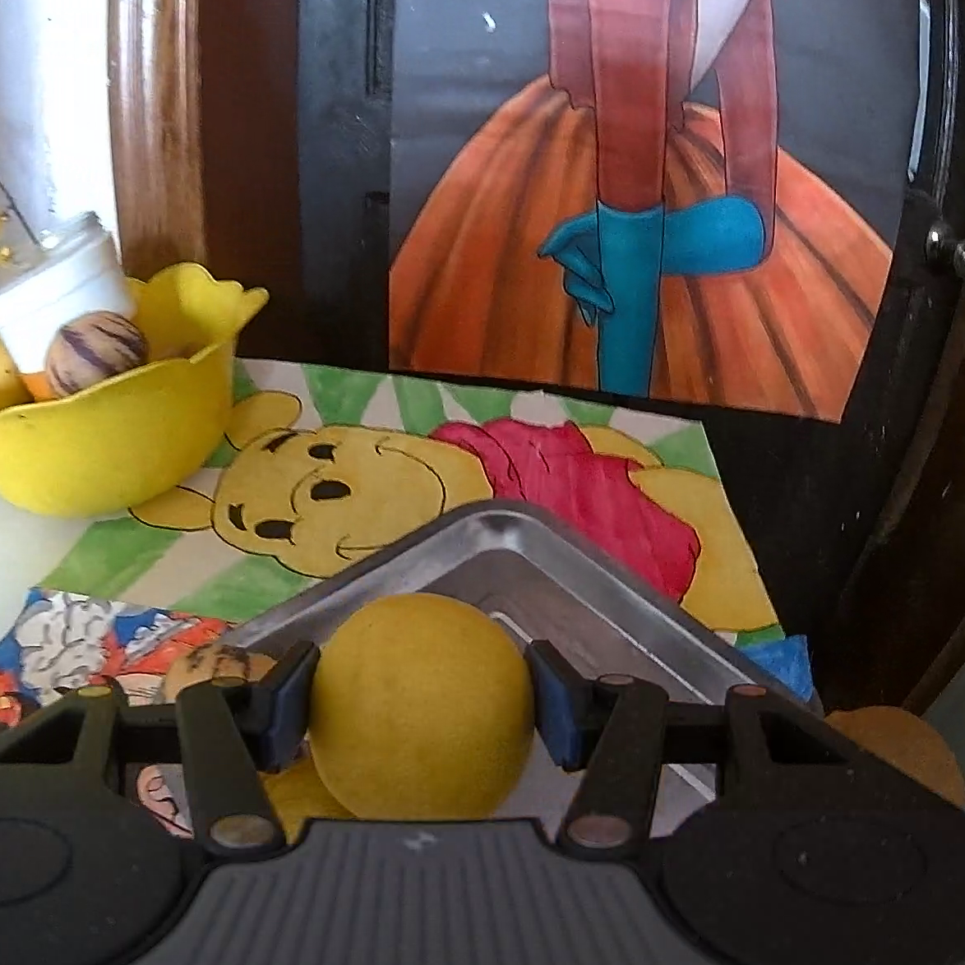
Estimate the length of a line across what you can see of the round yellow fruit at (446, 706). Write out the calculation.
True span ~ 4.7 cm
Opposite edges: (311, 706), (533, 706)
Span in the image = 533 - 311 = 222 px
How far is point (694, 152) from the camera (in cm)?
50.8
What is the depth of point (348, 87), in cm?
51.0
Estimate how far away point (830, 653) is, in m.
0.82
